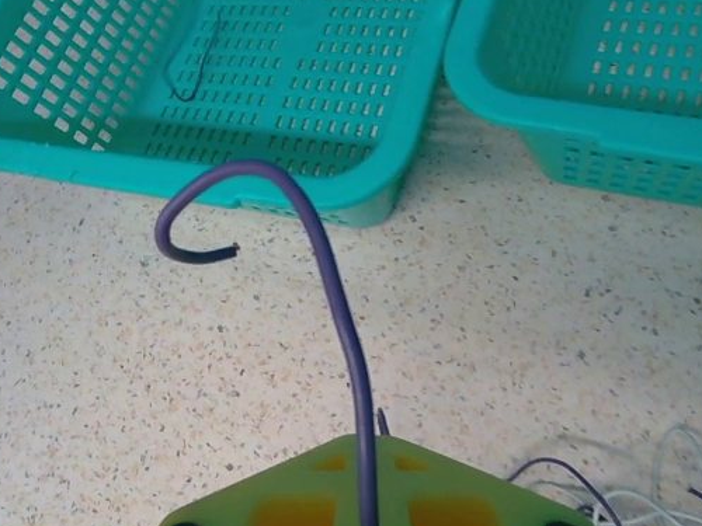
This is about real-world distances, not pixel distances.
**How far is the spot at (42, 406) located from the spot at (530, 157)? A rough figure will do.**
312 mm

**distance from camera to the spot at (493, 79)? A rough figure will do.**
213 mm

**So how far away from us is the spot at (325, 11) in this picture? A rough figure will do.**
373 mm

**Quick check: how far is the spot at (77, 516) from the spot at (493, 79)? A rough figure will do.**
297 mm

